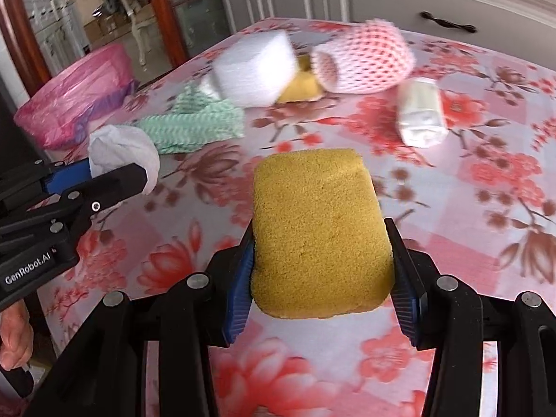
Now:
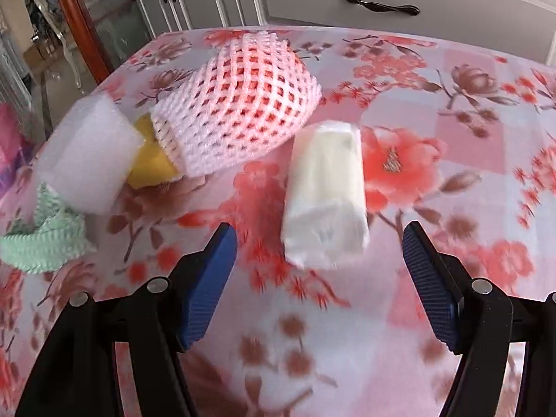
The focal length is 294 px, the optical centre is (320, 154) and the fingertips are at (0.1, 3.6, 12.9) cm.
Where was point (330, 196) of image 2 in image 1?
[427, 107]
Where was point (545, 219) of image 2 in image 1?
[550, 151]
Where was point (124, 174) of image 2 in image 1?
[283, 87]
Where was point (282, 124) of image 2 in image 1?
[396, 72]
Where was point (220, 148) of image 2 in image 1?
[360, 76]
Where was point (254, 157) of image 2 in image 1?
[374, 90]
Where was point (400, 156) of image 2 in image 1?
[460, 105]
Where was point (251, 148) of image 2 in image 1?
[376, 82]
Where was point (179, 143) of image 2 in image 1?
[337, 67]
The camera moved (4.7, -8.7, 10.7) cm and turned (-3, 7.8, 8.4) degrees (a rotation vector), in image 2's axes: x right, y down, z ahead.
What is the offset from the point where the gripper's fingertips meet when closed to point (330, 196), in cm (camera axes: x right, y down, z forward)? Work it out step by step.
Same point in image 1: (427, 107)
Lens distortion: small
Without the rotation = (427, 107) rotated by (3, -7.8, -8.4) degrees = (376, 81)
Disparity in y = 81 − 196 = -115 px
Pixels from centre = 81 − 154 = -73 px
Depth = (focal length × move down − pixels from centre × move ahead) / disparity = (294 × (-8.7) − (-73) × 10.7) / (-115) = (-2557.8 − (-781.1)) / (-115) = -1776.7 / (-115) = 15.4 cm
Right of the camera = (x − centre x) × depth / focal length = (330 − 320) × 15.4 / 294 = 0.5 cm
Down from the camera = (y − centre y) × depth / focal length = (196 − 154) × 15.4 / 294 = 2.2 cm
From the fingertips = (right, down, depth) − fingertips = (0.5, 2.2, 15.4) − (0.1, 3.6, 12.9) = (0.4, -1.4, 2.5) cm
Between the fingers? no
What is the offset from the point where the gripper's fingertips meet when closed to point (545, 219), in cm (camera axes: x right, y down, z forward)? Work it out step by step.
Same point in image 1: (550, 151)
Lens distortion: too large to triangulate
Estimated depth ≈ 14.2 cm
Right of the camera ≈ 14.3 cm
Down from the camera ≈ 4.1 cm
From the fingertips = (right, down, depth) − fingertips = (14.3, 4.1, 14.2) − (0.1, 3.6, 12.9) = (14.2, 0.5, 1.3) cm
Between the fingers? no
